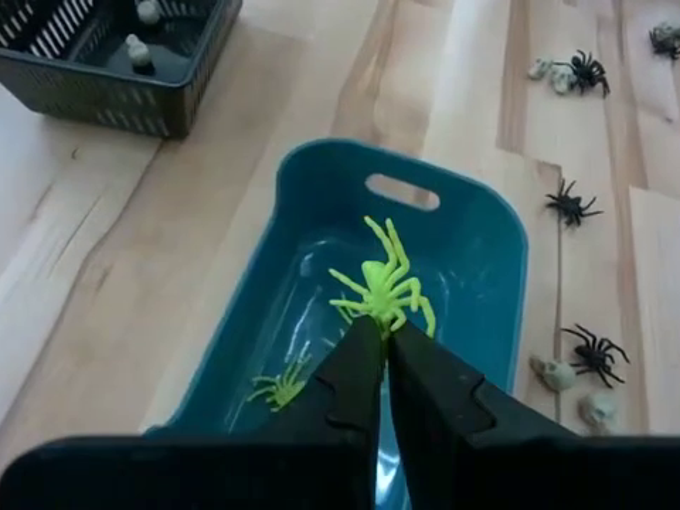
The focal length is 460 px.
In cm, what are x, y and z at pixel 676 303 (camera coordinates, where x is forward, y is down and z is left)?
(24.4, 2.6, -18.2)

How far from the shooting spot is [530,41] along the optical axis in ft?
1.13

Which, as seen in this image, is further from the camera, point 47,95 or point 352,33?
point 352,33

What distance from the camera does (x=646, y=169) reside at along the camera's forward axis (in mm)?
292

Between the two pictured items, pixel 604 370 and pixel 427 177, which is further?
pixel 604 370

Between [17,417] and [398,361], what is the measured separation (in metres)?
0.17

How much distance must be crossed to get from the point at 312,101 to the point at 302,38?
0.06 m

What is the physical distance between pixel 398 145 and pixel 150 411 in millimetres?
194

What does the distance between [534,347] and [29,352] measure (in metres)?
0.23

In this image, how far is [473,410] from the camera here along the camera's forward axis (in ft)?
0.21

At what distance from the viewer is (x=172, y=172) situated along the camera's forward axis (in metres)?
0.25

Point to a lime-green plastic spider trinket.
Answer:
[381, 289]

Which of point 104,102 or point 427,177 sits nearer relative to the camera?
point 427,177

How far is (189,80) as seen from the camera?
0.21 metres

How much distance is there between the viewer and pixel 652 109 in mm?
322

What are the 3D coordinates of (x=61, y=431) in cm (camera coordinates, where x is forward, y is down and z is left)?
(18.0, 7.0, 11.0)

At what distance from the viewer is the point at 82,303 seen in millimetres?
206

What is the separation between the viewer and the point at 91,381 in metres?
0.19
